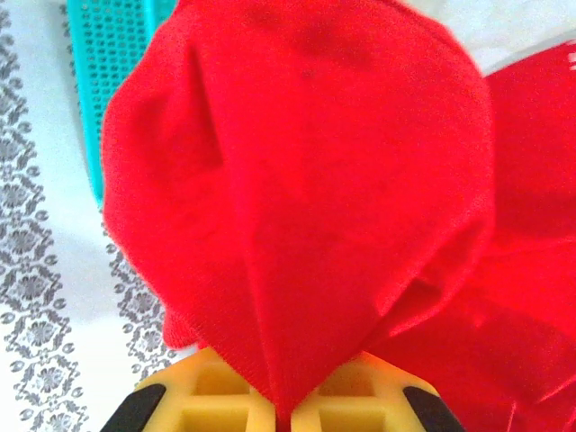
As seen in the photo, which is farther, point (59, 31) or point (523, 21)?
point (59, 31)

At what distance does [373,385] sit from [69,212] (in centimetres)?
52.5

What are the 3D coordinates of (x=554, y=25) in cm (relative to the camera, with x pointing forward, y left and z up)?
(18.1, -14.1, 10.0)

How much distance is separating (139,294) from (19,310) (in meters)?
0.149

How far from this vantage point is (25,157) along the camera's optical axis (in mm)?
462

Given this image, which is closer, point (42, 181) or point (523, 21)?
point (523, 21)

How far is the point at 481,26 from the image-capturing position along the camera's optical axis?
0.672 feet

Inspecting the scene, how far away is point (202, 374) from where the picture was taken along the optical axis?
7.1cm

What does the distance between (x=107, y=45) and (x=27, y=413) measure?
1.597 feet

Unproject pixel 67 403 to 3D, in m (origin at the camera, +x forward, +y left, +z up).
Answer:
(0.456, 0.279, -0.241)

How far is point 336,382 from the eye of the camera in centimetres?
7.2

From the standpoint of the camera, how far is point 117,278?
0.517 metres

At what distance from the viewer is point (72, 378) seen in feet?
1.520

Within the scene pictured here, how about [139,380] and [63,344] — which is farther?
[139,380]

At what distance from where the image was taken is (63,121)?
1.627 ft

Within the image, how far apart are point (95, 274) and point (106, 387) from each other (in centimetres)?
15.7

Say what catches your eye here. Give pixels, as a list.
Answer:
- t-shirt (315, 180)

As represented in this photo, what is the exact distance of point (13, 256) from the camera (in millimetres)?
441
